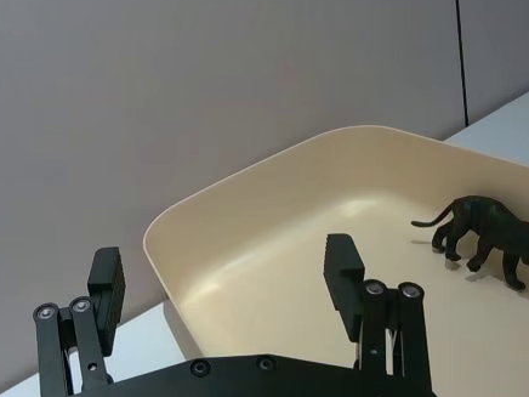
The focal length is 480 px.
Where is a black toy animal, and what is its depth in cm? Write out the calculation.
Pixel: (483, 215)
Edge pixels: (470, 268), (509, 210)
Apparent size = sqrt((509 - 470)^2 + (268 - 210)^2) = 70 px
Physical size ≈ 5.0 cm
Distance = focal length * physical size / apparent size = 480 * 5.0 / 70 = 34.3 cm
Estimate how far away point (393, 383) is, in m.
0.116
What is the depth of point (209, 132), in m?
0.410
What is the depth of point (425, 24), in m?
0.488
